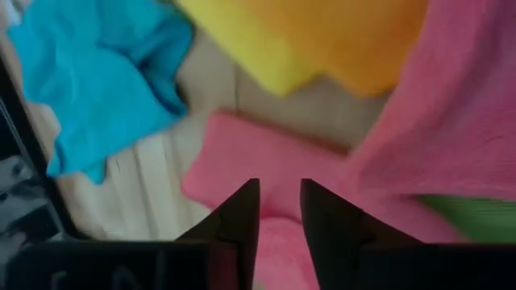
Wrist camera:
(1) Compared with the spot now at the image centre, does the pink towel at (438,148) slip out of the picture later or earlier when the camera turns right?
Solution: later
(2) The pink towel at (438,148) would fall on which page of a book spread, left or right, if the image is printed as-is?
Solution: right
